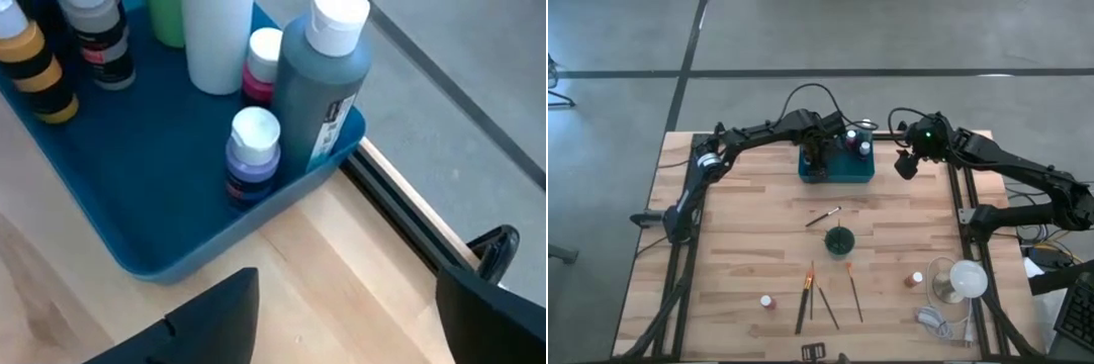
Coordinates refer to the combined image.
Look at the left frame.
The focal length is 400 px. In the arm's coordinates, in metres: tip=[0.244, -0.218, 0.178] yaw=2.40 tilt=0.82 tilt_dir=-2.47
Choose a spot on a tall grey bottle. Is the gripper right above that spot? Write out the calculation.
Tall grey bottle: at (322, 80)
Going straight down, the gripper lands at: (287, 360)
Gap right in the picture ≈ -0.001 m
Gap up in the picture ≈ 0.120 m
Picture right, in the arm's axes = (cos(yaw), sin(yaw)) = (cos(2.40), sin(2.40)) = (-0.737, 0.675)
Picture up, in the arm's axes = (-sin(yaw), cos(yaw)) = (-0.675, -0.737)
Move = gap right × picture right + gap up × picture up = -0.001 × (-0.737, 0.675) + 0.120 × (-0.675, -0.737) = (-0.080, -0.089) m
New position = tip + move = (0.244, -0.218) + (-0.080, -0.089) = (0.164, -0.307) m
Length of the move = √((-0.080)² + (-0.089)²) = 0.120 m
Lined up (within 0.02 m)? 0.120 ≥ 0.02, so no
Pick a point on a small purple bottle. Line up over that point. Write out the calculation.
Small purple bottle: at (253, 156)
Going straight down, the gripper lands at: (287, 360)
Gap right in the picture ≈ -0.032 m
Gap up in the picture ≈ 0.101 m
Picture right, in the arm's axes = (cos(yaw), sin(yaw)) = (cos(2.40), sin(2.40)) = (-0.737, 0.675)
Picture up, in the arm's axes = (-sin(yaw), cos(yaw)) = (-0.675, -0.737)
Move = gap right × picture right + gap up × picture up = -0.032 × (-0.737, 0.675) + 0.101 × (-0.675, -0.737) = (-0.045, -0.096) m
New position = tip + move = (0.244, -0.218) + (-0.045, -0.096) = (0.199, -0.314) m
Length of the move = √((-0.045)² + (-0.096)²) = 0.106 m
Lined up to begin with (within 0.02 m)? 0.106 ≥ 0.02, so no
